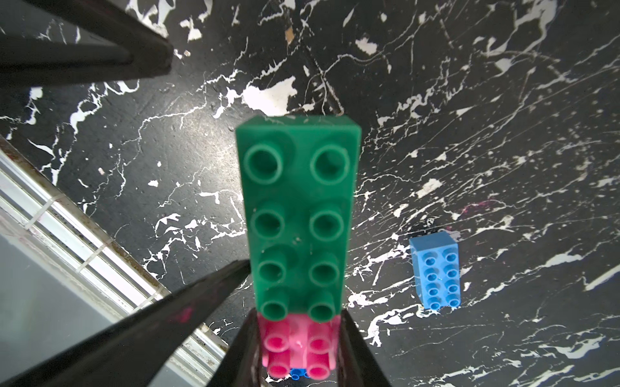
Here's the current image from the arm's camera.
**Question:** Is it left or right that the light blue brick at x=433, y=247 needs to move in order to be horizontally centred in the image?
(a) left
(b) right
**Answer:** (a)

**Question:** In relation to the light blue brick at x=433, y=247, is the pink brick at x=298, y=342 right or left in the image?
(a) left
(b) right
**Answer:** (a)

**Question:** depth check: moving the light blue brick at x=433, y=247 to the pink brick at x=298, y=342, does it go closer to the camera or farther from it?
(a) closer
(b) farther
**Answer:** (a)

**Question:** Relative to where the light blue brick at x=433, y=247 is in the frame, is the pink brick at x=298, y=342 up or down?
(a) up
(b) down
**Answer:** (b)

